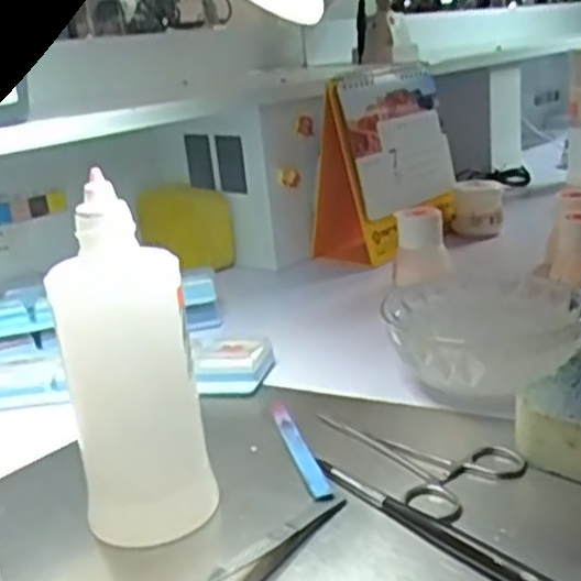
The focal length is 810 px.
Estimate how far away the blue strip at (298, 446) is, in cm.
43.1
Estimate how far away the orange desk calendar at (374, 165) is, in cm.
77.8
